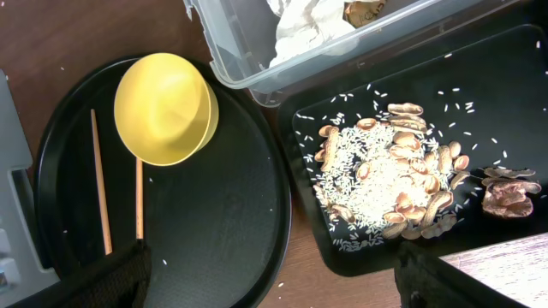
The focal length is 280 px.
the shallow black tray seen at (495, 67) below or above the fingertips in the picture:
above
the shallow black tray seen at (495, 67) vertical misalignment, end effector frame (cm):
up 4
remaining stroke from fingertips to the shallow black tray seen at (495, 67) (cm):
20
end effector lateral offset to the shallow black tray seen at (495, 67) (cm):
right 21
